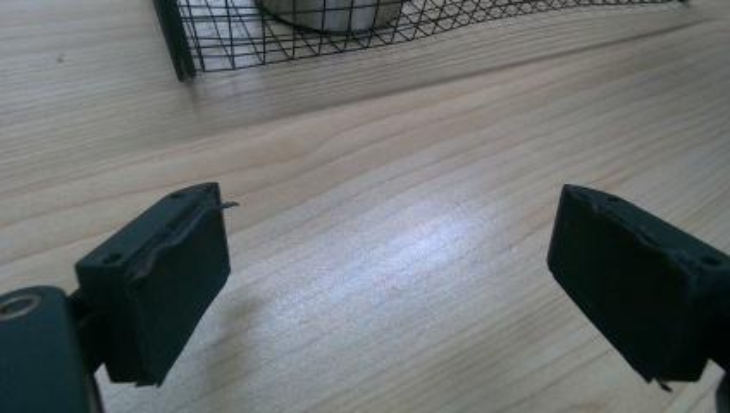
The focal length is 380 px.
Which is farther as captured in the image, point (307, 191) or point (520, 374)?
point (307, 191)

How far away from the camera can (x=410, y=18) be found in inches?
8.59

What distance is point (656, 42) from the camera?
247mm

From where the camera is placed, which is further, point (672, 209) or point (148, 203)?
point (672, 209)

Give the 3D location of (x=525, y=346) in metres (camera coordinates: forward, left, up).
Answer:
(0.123, -0.053, -0.046)

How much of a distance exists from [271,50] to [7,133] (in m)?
0.109

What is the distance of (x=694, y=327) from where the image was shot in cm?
6.2

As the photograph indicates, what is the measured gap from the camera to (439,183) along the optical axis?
0.155 meters

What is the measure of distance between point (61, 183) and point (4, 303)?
9.2 centimetres

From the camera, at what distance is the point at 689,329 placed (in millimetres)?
62

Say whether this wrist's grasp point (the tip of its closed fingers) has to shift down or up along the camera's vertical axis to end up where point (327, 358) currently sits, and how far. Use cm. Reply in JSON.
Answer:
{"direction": "down", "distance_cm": 4.4}

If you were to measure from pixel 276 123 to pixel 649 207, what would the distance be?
16.9cm

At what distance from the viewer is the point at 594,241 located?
0.266ft

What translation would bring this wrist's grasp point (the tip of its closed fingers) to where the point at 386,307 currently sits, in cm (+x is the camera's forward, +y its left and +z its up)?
(1.2, 0.3, -3.1)

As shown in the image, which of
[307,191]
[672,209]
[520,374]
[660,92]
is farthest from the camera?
[660,92]

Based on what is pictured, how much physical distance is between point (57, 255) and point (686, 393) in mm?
207

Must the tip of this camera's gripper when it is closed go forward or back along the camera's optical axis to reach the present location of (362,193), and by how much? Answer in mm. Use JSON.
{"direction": "forward", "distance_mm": 36}

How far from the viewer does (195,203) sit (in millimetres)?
83

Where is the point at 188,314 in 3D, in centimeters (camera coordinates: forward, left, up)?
(7.8, 3.7, -2.3)

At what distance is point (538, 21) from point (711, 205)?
145 mm

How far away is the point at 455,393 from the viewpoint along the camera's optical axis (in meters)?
0.112

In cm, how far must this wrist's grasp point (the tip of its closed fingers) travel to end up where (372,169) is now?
4.6

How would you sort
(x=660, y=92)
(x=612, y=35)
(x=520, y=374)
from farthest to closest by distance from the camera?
(x=612, y=35) > (x=660, y=92) > (x=520, y=374)

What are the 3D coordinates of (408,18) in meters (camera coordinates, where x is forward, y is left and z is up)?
(0.217, -0.025, 0.110)

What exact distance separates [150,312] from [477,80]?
7.24 inches

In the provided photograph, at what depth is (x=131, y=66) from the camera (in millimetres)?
166

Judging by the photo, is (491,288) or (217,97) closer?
(491,288)
